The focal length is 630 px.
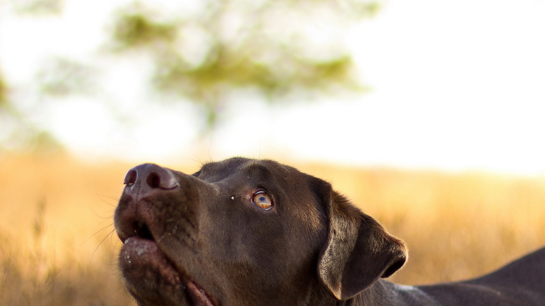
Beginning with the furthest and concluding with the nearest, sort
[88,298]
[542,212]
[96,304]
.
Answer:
[542,212] → [88,298] → [96,304]

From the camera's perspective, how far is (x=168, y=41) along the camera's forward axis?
19.2 metres

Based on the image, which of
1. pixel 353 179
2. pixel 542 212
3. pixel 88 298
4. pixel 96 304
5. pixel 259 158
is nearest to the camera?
pixel 259 158

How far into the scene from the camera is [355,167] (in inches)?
606

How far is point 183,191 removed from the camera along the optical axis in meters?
2.15

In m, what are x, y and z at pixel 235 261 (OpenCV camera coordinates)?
(-0.13, 0.39, 2.22)

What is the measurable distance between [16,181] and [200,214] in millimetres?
10319

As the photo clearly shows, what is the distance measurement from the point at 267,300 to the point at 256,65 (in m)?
18.0

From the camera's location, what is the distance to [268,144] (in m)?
13.8

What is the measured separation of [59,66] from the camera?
61.2 feet

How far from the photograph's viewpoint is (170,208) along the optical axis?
83.1 inches

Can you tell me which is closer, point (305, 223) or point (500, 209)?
point (305, 223)

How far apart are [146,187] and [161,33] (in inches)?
690

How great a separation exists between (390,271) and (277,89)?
1831 centimetres

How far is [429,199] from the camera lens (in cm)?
911

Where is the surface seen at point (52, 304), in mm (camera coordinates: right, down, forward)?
(-1463, 1009, 4110)

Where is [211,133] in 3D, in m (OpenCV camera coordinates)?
(-1.85, -0.59, 19.26)

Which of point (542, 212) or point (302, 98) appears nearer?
point (542, 212)

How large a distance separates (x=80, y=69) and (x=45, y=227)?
40.2 feet

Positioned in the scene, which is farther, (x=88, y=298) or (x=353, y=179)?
(x=353, y=179)

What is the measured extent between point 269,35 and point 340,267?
18.1m

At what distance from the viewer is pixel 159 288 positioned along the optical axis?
2.09 metres

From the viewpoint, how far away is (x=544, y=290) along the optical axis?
302 cm
